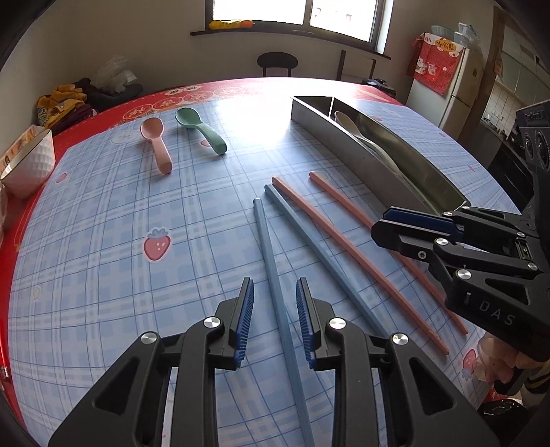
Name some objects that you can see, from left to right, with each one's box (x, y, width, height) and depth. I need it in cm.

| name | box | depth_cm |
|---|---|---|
| pink spoon | [140, 117, 33, 57] | 25.3 |
| green spoon | [175, 108, 52, 47] | 27.6 |
| blue chopstick | [253, 198, 62, 249] | 12.8 |
| black chair | [257, 52, 41, 25] | 96.6 |
| metal tray | [291, 96, 179, 119] | 20.1 |
| beige spoon | [335, 111, 103, 104] | 26.9 |

